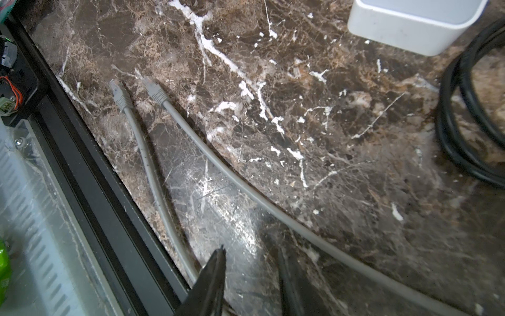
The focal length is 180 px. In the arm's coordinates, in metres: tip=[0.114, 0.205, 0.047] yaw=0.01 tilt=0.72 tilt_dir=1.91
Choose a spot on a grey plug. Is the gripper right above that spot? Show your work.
Grey plug: pixel (156, 91)
Spot straight below the gripper: (264, 240)
Gap right in the picture ≈ -0.097 m
Gap up in the picture ≈ 0.119 m
Picture right, in the arm's axes = (cos(yaw), sin(yaw)) = (cos(0.01), sin(0.01)) = (1.000, 0.010)
Picture up, in the arm's axes = (-sin(yaw), cos(yaw)) = (-0.010, 1.000)
Move = gap right * picture right + gap up * picture up = -0.097 * (1.000, 0.010) + 0.119 * (-0.010, 1.000) = (-0.098, 0.118) m
Goal = tip + move = (0.114, 0.205) + (-0.098, 0.118) = (0.016, 0.323) m
Distance to move = sqrt((-0.098)^2 + 0.118^2) = 0.153 m
Lined up (within 0.02 m)? 0.153 >= 0.02, so no
